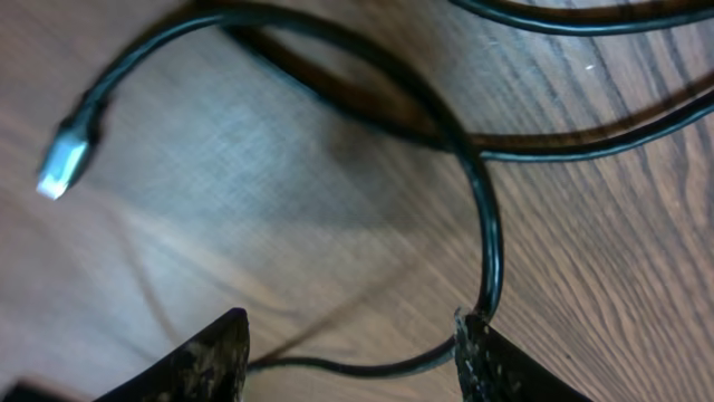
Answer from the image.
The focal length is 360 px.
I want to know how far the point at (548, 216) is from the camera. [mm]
Around 125 mm.
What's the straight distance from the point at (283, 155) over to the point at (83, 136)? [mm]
Around 66 mm.
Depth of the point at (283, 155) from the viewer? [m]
Around 0.119 m.
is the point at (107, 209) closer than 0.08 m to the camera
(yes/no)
No.
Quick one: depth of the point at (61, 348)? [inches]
Around 8.1 in.
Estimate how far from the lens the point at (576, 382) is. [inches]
Around 7.3 in.
